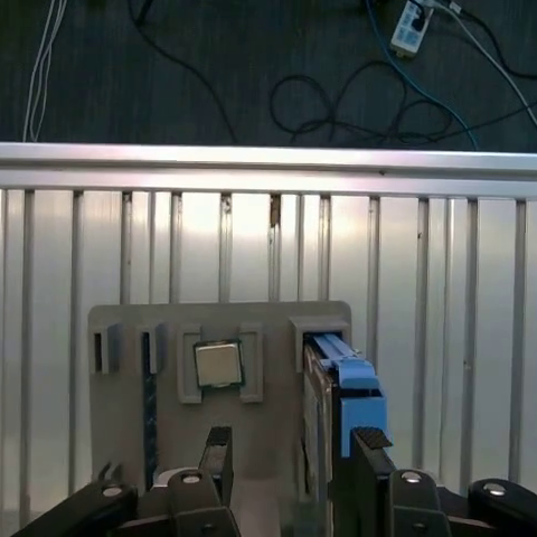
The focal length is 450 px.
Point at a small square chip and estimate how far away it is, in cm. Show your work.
Location: (218, 364)
Edge pixels: (216, 343), (220, 387)
Apparent size = sqrt((220 - 216)^2 + (387 - 343)^2) = 44 px
True size: about 3.4 cm
Depth = focal length * true size / apparent size = 450 * 3.4 / 44 = 34.8 cm
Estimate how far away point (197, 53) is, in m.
1.191
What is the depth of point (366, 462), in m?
0.130
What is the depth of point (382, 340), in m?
0.357
